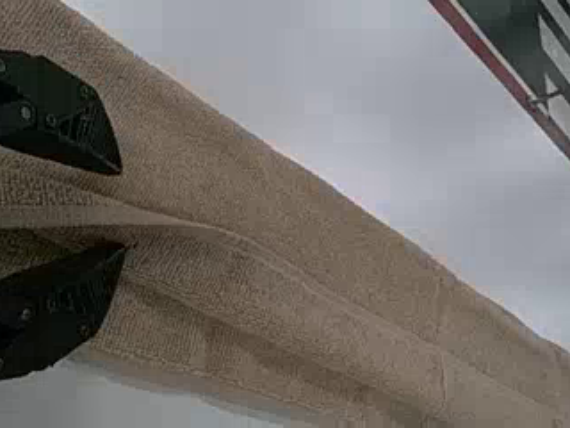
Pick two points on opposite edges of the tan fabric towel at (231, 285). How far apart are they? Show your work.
Actual size ≈ 16.1 cm
Endpoints: (165, 383), (308, 174)
Size in the image = √((308 - 165)² + (383 - 174)²) = 253 px
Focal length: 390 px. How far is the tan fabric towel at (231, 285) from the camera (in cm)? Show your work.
Depth = focal length × actual size / size in the image = 390 × 16.1 / 253 = 24.8 cm
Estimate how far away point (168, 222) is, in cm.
19.6
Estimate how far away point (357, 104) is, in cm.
34.8
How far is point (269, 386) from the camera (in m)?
0.222
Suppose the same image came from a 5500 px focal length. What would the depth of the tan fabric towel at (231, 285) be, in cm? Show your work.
Depth = focal length × actual size / size in the image = 5500 × 16.1 / 253 = 350.0 cm
